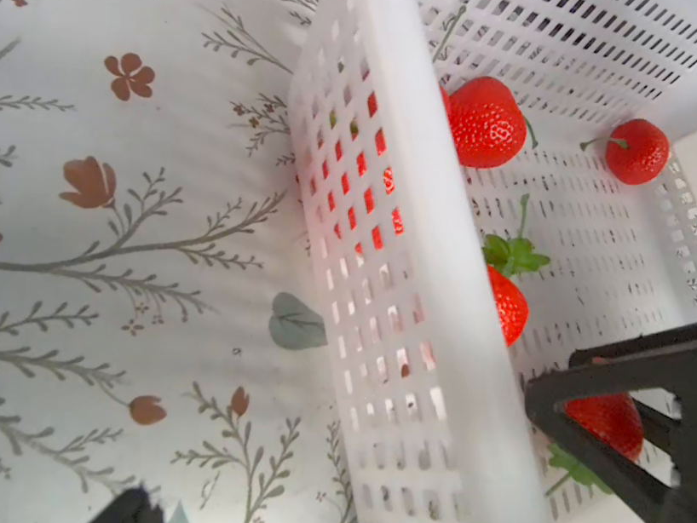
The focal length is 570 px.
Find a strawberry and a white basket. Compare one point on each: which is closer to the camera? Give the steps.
Strawberry: at (636, 146), depth ~ 36.1 cm
White basket: at (601, 33), depth ~ 28.0 cm
Compare the depths: 28.0 < 36.1
Closer to the camera: white basket
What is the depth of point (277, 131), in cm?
22.5
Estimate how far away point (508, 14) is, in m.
0.25
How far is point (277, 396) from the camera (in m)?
0.19
